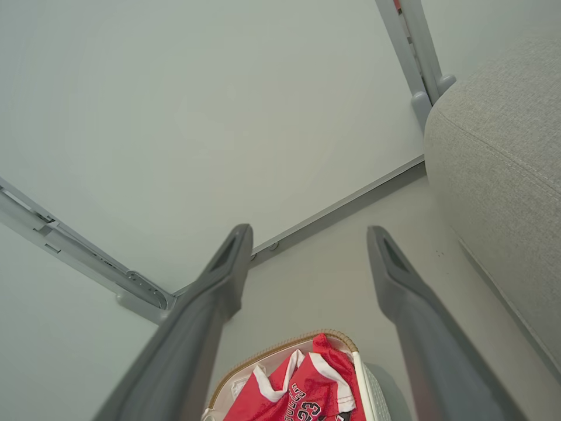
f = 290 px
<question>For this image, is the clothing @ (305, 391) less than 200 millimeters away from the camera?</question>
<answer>No</answer>
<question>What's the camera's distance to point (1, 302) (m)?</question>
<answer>The camera is 0.594 meters from point (1, 302).</answer>
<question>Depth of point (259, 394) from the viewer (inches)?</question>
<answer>17.7 inches, roughly.</answer>
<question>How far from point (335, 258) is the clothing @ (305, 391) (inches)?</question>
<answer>Estimated: 15.8 inches.</answer>
